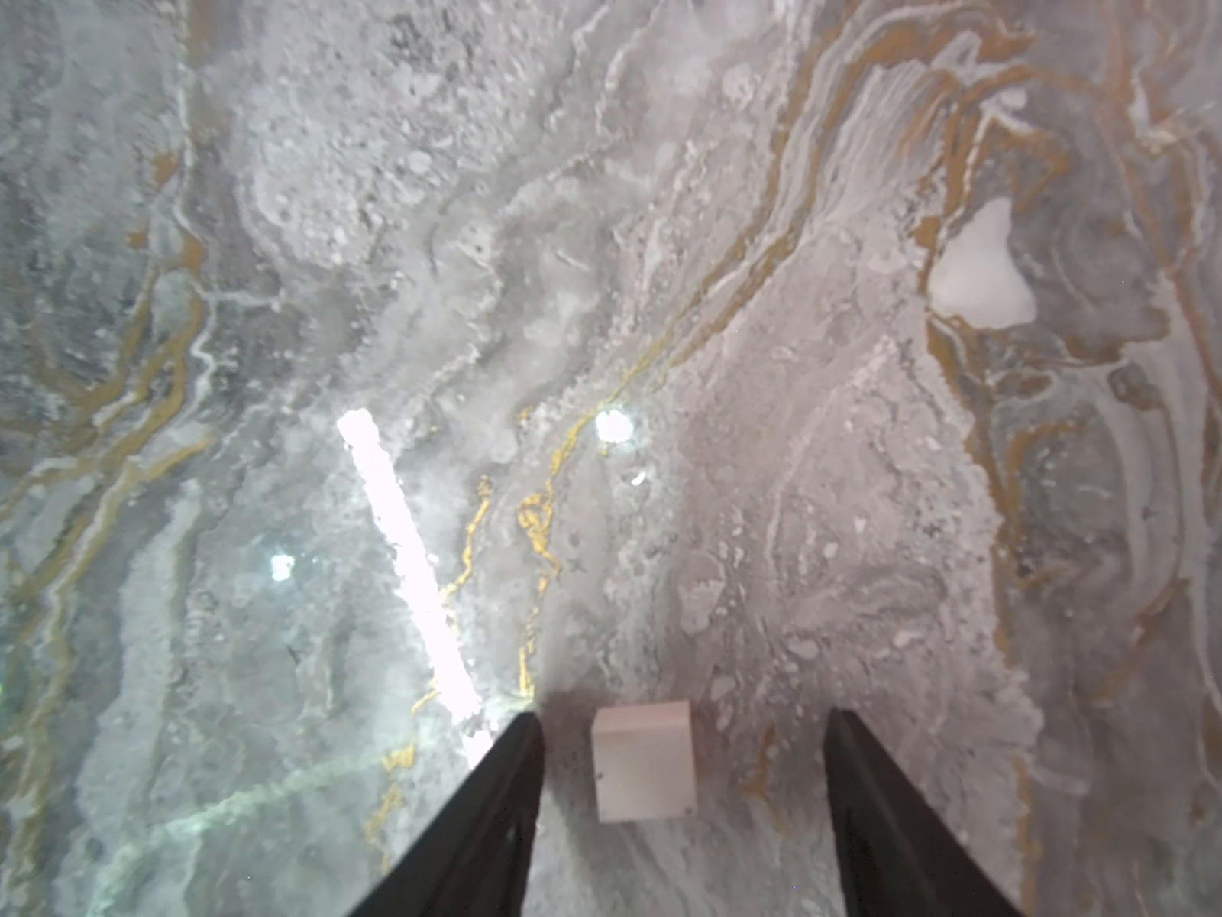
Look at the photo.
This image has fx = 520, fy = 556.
Q1. Teleop here, how wide is the white block seen at (x=640, y=737) so I can set the jaws (cm)? Round it. Answer in JSON.
A1. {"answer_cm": 2}

